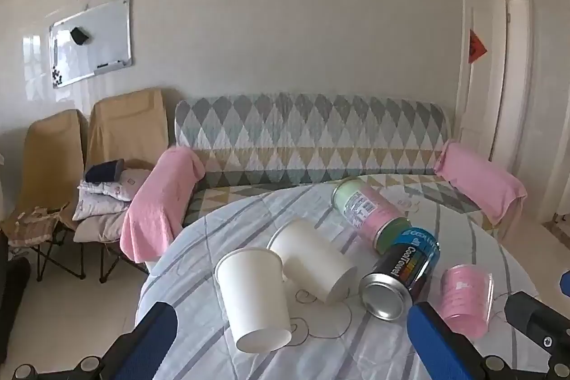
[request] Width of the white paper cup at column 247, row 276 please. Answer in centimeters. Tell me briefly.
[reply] About 5.8 centimeters.
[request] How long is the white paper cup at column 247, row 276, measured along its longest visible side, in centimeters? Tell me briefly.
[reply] close to 10.2 centimeters
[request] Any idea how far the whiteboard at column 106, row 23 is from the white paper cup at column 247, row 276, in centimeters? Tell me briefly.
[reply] It's about 166.7 centimeters.
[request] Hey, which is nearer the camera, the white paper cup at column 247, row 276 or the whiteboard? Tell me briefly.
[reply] The white paper cup, by the look of it.
